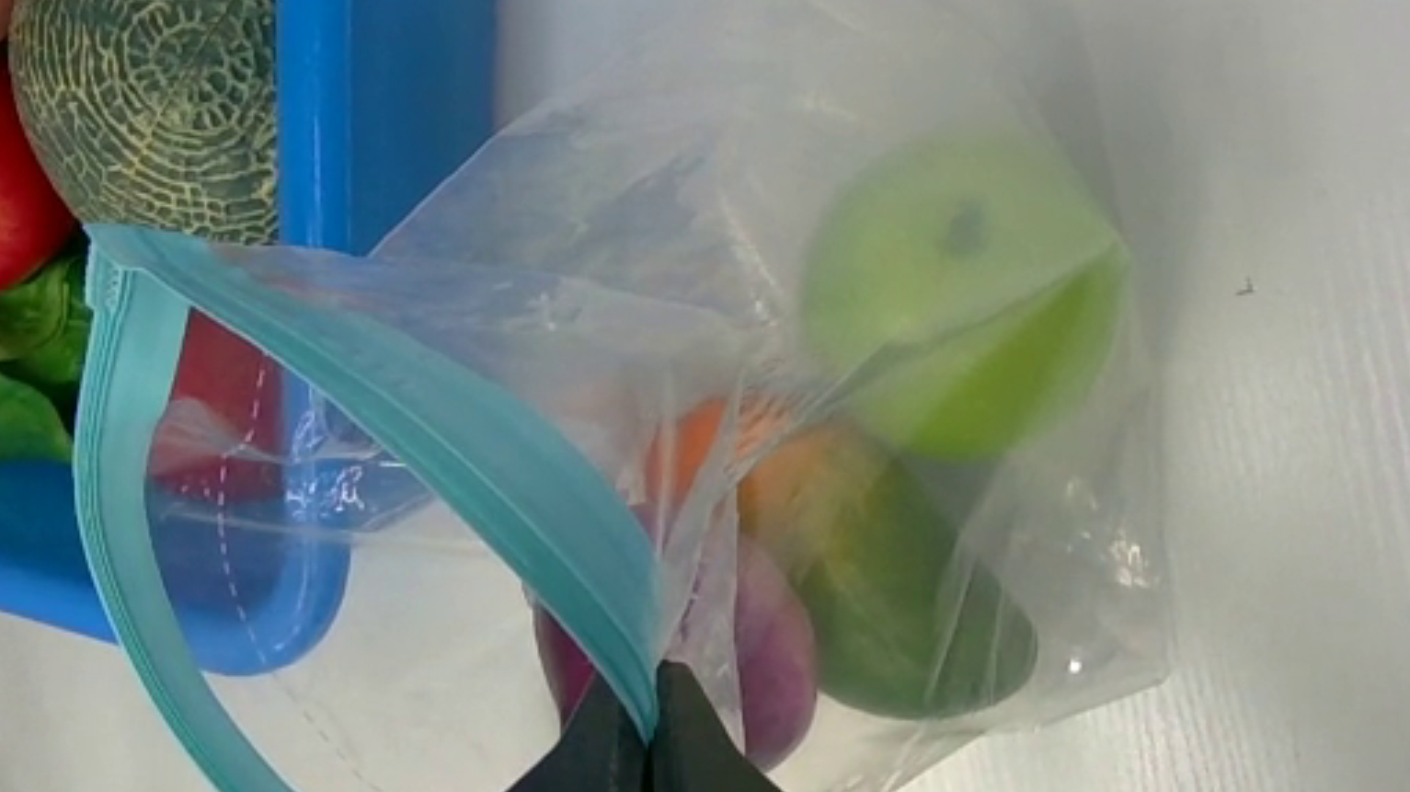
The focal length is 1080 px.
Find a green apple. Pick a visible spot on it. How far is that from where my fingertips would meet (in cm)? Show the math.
Where the fingertips would meet: pixel (646, 685), depth ~ 14.9 cm
Green apple: pixel (964, 282), depth ~ 26.8 cm
Forward = object depth - fingertip depth = 26.8 - 14.9 = 11.9 cm
Right of the fingertips ~ 7.7 cm
Down from the fingertips ~ -8.4 cm
Distance = sqrt(forward**2 + right**2 + down**2) = sqrt(11.9**2 + 7.7**2 + (-8.4)**2) = 16.5 cm
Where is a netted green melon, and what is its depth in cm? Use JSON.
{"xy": [142, 20], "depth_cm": 26.7}
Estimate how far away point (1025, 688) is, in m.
0.317
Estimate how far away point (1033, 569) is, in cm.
30.4
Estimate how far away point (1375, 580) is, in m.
0.293
